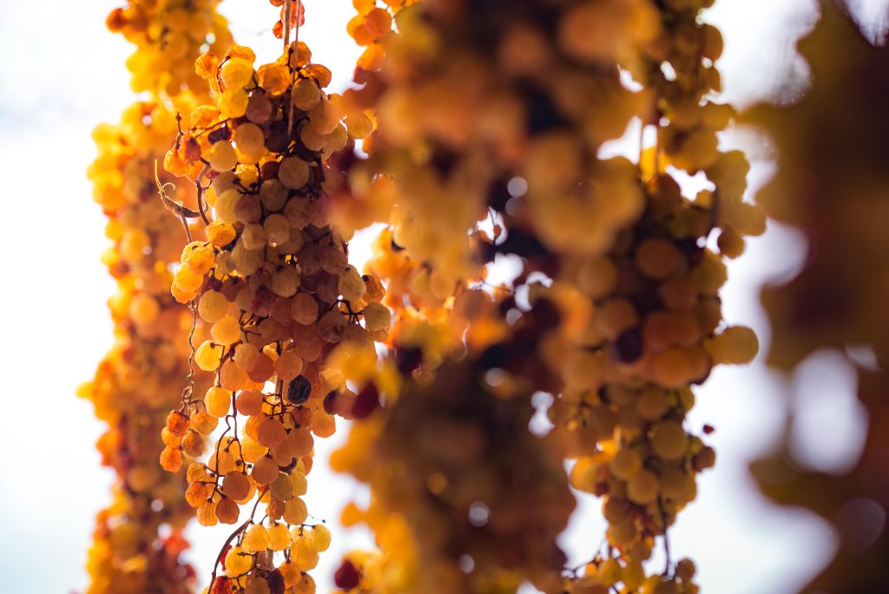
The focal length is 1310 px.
Question: Is the point at (367, 471) more than 180 millimetres from where the picture was taken?
[1] Yes [2] No
Answer: 1

Question: Is the hanging grape bunch near (264, 309) more than 260 millimetres from where the picture was taken?
[1] No [2] Yes
Answer: 2

Question: Is the twig near (174, 203) more than 300 millimetres from where the picture was taken?
[1] Yes [2] No
Answer: 1

Question: Is the point at (355, 131) more than 1000 millimetres from where the picture was taken?
[1] Yes [2] No
Answer: 2

Question: Is the point at (551, 114) more than 770 millimetres from where the picture was taken?
[1] No [2] Yes
Answer: 1

